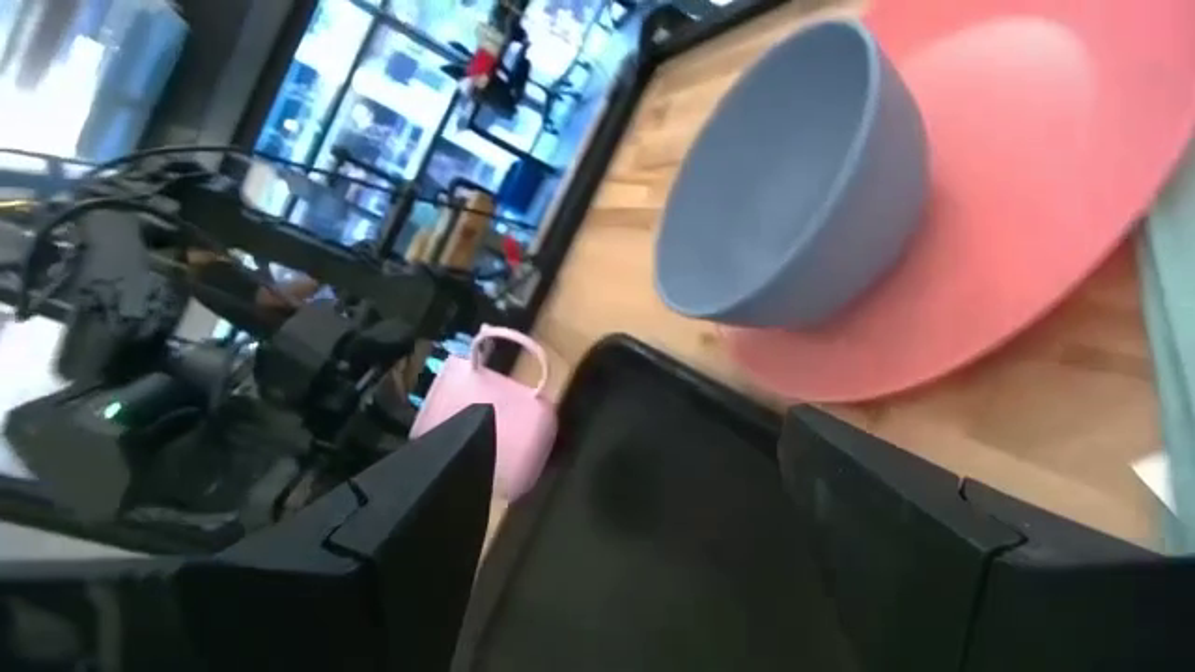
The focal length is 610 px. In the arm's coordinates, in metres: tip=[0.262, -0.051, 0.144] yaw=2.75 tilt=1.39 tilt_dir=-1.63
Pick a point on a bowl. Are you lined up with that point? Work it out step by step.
Bowl: pixel (803, 178)
Where the gripper would land if it went straight down: (1141, 621)
Error right in the picture: about -0.015 m
Error up in the picture: about 0.248 m
Picture right, in the arm's axes = (cos(yaw), sin(yaw)) = (cos(2.75), sin(2.75)) = (-0.924, 0.382)
Picture up, in the arm's axes = (-sin(yaw), cos(yaw)) = (-0.382, -0.924)
Move = error right * picture right + error up * picture up = -0.015 * (-0.924, 0.382) + 0.248 * (-0.382, -0.924) = (-0.081, -0.235) m
Target = tip + move = (0.262, -0.051) + (-0.081, -0.235) = (0.181, -0.286) m
Distance to move = sqrt((-0.081)^2 + (-0.235)^2) = 0.249 m
Lined up (within 0.02 m)? 0.249 >= 0.02, so no
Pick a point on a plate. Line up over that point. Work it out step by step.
Plate: pixel (1016, 223)
Where the gripper would land if it went straight down: (1141, 621)
Error right in the picture: about 0.042 m, after correcting for the viewing angle (in raw pixels, the point is left of the landing spot)
Error up in the picture: about 0.139 m
Picture right, in the arm's axes = (cos(yaw), sin(yaw)) = (cos(2.75), sin(2.75)) = (-0.924, 0.382)
Picture up, in the arm's axes = (-sin(yaw), cos(yaw)) = (-0.382, -0.924)
Move = error right * picture right + error up * picture up = 0.042 * (-0.924, 0.382) + 0.139 * (-0.382, -0.924) = (-0.092, -0.112) m
Target = tip + move = (0.262, -0.051) + (-0.092, -0.112) = (0.170, -0.163) m
Distance to move = sqrt((-0.092)^2 + (-0.112)^2) = 0.145 m
Lined up to begin with (within 0.02 m)? 0.145 >= 0.02, so no
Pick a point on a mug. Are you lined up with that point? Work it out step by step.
Mug: pixel (523, 434)
Where the gripper would land if it went straight down: (1141, 621)
Error right in the picture: about -0.232 m
Error up in the picture: about 0.187 m
Picture right, in the arm's axes = (cos(yaw), sin(yaw)) = (cos(2.75), sin(2.75)) = (-0.924, 0.382)
Picture up, in the arm's axes = (-sin(yaw), cos(yaw)) = (-0.382, -0.924)
Move = error right * picture right + error up * picture up = -0.232 * (-0.924, 0.382) + 0.187 * (-0.382, -0.924) = (0.143, -0.261) m
Target = tip + move = (0.262, -0.051) + (0.143, -0.261) = (0.405, -0.312) m
Distance to move = sqrt(0.143^2 + (-0.261)^2) = 0.298 m
Lined up (within 0.02 m)? 0.298 >= 0.02, so no
